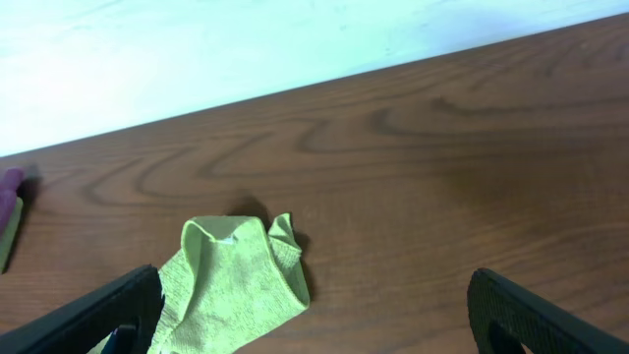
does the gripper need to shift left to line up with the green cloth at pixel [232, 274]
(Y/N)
Y
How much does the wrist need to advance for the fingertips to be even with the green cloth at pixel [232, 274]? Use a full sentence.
The approach-axis offset between the TCP and the green cloth at pixel [232, 274] is 7.1 inches.
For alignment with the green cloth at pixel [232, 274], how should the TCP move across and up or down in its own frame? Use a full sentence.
In gripper coordinates, pointing the fingers straight at the green cloth at pixel [232, 274] calls for a shift of 3.2 inches to the left and 6.1 inches down.
